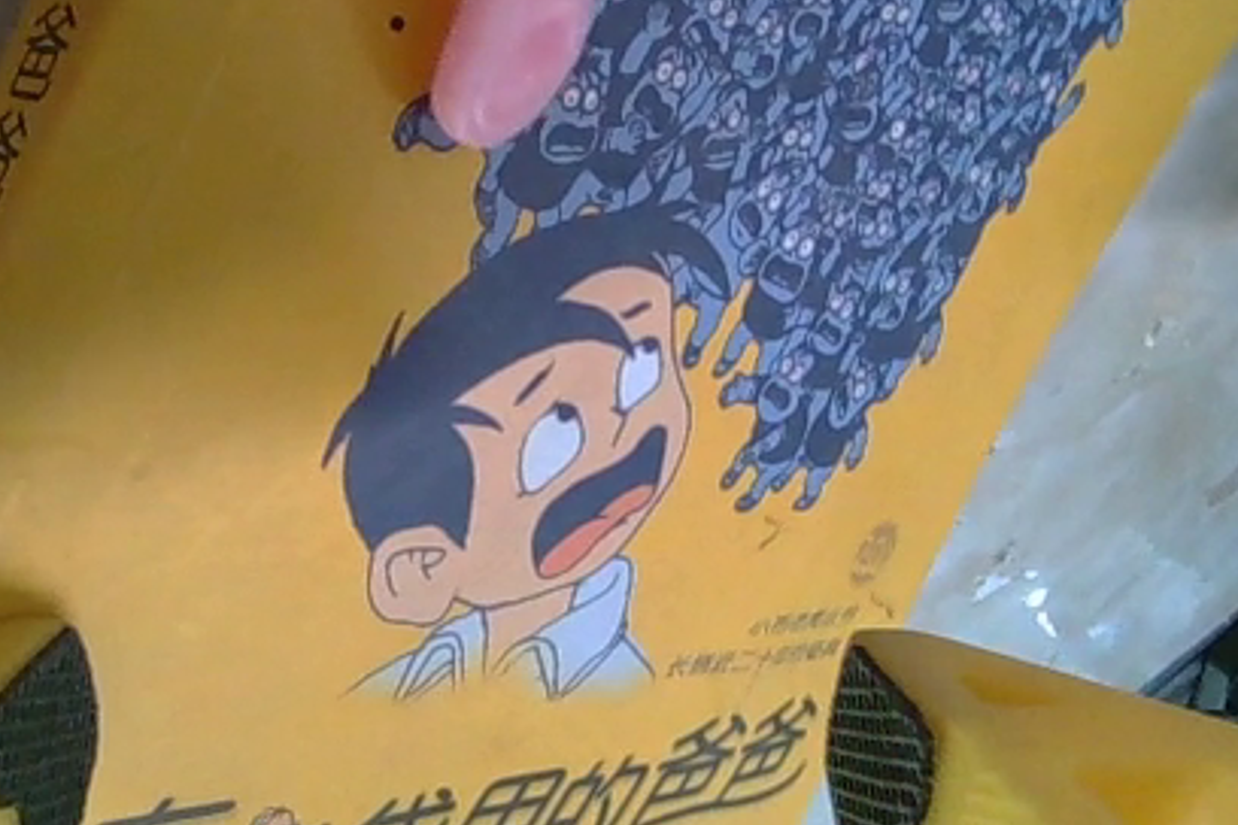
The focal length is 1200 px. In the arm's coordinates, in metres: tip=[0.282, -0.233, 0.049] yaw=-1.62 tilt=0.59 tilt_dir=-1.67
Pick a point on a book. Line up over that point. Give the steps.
Book: at (462, 495)
Going straight down, the gripper lands at: (352, 558)
Offset right in the picture ~ 0.012 m
Offset up in the picture ~ 0.002 m
Picture right, in the arm's axes = (cos(yaw), sin(yaw)) = (cos(-1.62), sin(-1.62)) = (-0.049, -0.999)
Picture up, in the arm's axes = (-sin(yaw), cos(yaw)) = (0.999, -0.049)
Move = offset right * picture right + offset up * picture up = 0.012 * (-0.049, -0.999) + 0.002 * (0.999, -0.049) = (0.001, -0.012) m
New position = tip + move = (0.282, -0.233) + (0.001, -0.012) = (0.283, -0.245) m
Length of the move = sqrt(0.001**2 + (-0.012)**2) = 0.012 m
Already lined up (within 0.02 m)? 0.012 < 0.02, so yes
